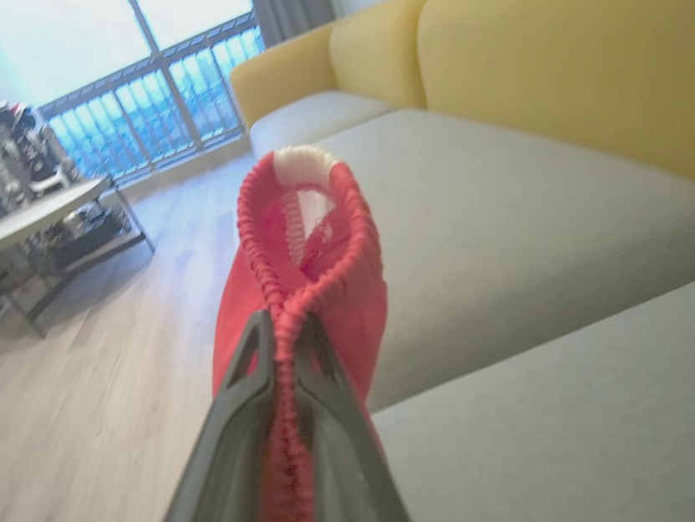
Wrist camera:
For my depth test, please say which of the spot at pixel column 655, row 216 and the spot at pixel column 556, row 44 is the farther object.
the spot at pixel column 556, row 44
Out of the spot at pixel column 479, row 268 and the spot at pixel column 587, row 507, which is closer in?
the spot at pixel column 587, row 507
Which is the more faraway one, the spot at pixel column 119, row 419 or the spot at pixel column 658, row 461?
the spot at pixel column 119, row 419
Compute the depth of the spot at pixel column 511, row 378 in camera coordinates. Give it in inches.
around 15.8 inches
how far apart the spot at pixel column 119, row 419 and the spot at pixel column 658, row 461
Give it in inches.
around 46.6 inches
